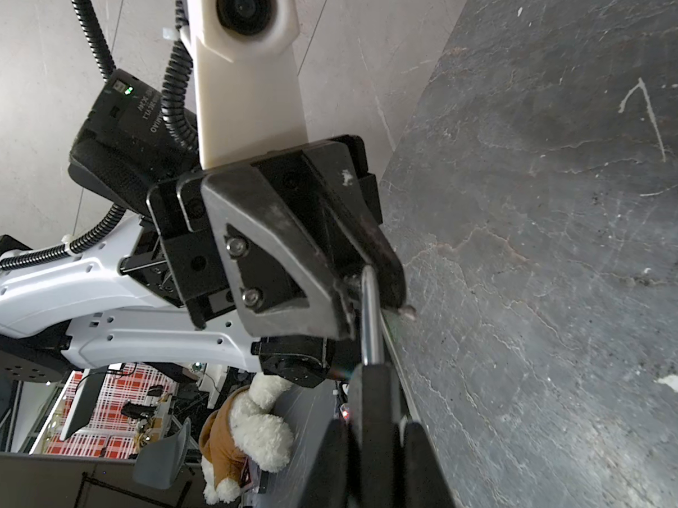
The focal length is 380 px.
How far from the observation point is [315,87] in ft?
2.04

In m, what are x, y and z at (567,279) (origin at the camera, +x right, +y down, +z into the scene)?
(0.170, 0.018, 0.267)

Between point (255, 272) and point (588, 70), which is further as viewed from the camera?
point (588, 70)

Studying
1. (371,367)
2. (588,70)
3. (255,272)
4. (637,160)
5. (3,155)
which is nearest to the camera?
(371,367)

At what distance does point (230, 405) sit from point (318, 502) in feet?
2.42

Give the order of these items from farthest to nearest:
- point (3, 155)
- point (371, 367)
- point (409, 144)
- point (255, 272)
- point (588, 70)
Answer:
1. point (3, 155)
2. point (409, 144)
3. point (588, 70)
4. point (255, 272)
5. point (371, 367)

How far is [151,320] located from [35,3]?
0.45m

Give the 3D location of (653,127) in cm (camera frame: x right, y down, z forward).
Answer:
(21.4, -8.0, 23.0)

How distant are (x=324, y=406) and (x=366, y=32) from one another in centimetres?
55.5

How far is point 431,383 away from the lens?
0.38 metres

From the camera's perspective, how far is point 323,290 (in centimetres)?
11.3

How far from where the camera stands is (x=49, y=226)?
2.204 ft

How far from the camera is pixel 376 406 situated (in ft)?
0.28

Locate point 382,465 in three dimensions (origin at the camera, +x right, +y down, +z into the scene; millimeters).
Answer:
(9, 39, 78)

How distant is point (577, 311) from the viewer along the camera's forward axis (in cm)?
25.4

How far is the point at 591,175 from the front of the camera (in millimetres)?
266

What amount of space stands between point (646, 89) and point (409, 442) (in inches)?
11.64

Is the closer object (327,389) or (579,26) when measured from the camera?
(579,26)

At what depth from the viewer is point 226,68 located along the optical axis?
14.8 centimetres

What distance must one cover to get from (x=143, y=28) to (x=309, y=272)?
1.950ft

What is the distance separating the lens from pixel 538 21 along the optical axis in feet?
1.17

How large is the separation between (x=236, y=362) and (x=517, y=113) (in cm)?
38.1

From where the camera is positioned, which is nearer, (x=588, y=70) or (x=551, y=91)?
(x=588, y=70)
